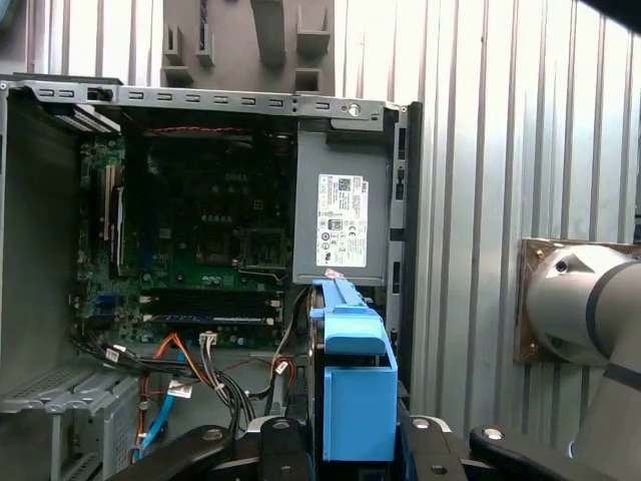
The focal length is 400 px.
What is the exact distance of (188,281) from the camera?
47.0cm

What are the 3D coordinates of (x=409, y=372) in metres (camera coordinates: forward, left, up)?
(0.331, -0.076, -0.106)

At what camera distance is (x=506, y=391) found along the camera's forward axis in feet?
1.695

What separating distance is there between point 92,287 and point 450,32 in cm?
54.2

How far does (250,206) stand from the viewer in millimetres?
470

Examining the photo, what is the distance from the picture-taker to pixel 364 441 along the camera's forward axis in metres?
0.109

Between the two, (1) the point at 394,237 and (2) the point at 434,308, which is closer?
(1) the point at 394,237

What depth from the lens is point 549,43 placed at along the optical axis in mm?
514

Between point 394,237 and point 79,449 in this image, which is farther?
point 79,449

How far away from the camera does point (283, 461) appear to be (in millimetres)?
94

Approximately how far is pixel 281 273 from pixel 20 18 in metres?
0.438

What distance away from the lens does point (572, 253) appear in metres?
0.486

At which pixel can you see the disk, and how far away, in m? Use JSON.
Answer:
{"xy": [353, 387], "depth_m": 0.108}

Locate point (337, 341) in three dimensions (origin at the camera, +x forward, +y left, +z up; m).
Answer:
(0.108, -0.005, -0.026)

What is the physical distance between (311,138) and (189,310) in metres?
0.251

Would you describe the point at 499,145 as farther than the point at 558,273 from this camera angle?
Yes

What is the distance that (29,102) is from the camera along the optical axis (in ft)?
1.112

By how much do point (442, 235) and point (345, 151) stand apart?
0.228 metres
